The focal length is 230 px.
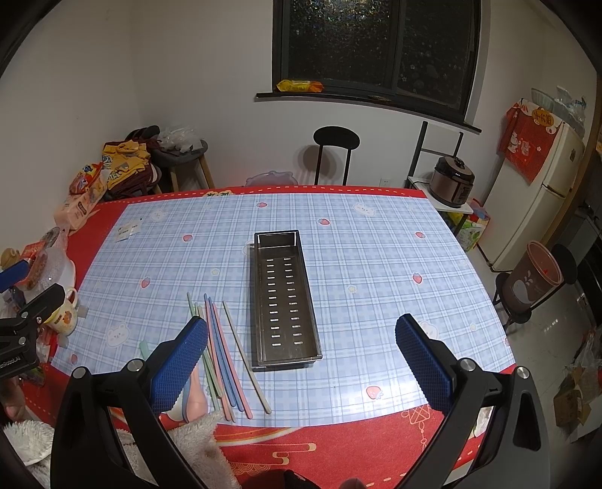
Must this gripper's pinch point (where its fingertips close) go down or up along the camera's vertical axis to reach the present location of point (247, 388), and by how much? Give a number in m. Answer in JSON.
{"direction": "down", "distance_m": 0.182}

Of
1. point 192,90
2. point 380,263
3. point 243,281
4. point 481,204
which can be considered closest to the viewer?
point 243,281

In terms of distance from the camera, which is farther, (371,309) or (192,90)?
(192,90)

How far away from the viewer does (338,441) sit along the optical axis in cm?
25.5

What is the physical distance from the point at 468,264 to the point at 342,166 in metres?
1.087

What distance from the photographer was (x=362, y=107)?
1141 mm

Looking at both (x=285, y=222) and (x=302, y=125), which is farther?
(x=302, y=125)

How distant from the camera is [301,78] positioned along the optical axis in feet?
3.550

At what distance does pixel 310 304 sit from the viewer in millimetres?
383

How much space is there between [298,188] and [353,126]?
83.2cm

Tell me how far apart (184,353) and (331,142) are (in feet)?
4.046

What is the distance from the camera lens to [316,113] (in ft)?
3.824

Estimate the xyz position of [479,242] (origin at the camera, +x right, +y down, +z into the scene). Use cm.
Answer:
(156.8, -6.9, 157.6)

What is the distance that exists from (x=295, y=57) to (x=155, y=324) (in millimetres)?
1414

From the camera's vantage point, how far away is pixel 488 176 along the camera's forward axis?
56.63 inches

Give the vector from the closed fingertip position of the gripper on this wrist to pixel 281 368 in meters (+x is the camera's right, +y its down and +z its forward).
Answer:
(-0.029, 0.156, 0.211)

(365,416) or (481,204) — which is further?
(481,204)

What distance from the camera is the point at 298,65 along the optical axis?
3.357 feet

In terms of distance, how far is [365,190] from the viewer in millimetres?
716

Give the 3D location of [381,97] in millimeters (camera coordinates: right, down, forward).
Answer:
(490, -913, 1106)

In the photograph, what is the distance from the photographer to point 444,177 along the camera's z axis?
1.143 m

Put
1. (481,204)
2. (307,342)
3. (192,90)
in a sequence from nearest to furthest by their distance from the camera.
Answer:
(307,342)
(192,90)
(481,204)

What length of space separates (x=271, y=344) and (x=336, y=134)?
107.9cm

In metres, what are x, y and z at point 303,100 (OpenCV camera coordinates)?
(0.022, -0.839, 1.109)

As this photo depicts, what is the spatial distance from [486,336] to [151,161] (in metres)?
1.446

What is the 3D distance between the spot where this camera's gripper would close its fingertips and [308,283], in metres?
0.283

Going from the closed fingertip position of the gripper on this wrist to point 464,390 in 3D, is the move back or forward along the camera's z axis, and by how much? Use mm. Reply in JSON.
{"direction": "back", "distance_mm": 80}
